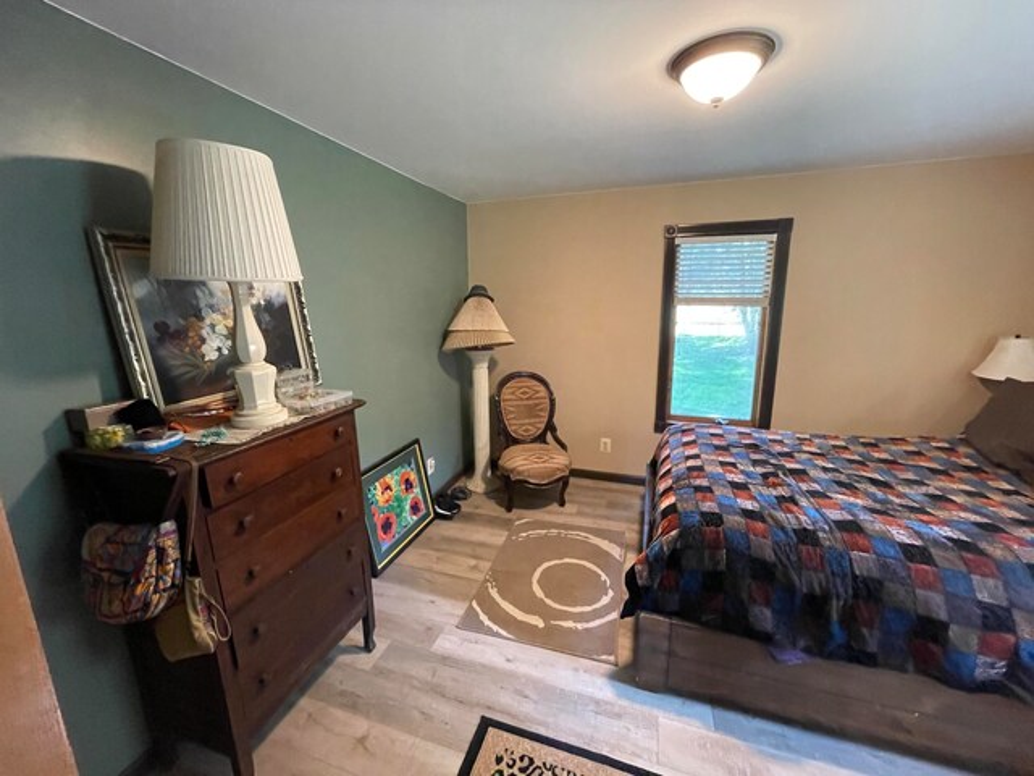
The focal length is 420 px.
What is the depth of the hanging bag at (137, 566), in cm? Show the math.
Endpoints: (129, 525), (129, 624)
Physical span: about 25.0 cm
Apparent span = 624 - 525 = 99 px
Distance from the camera = focal length * physical span / apparent span = 420 * 25.0 / 99 = 106.1 cm
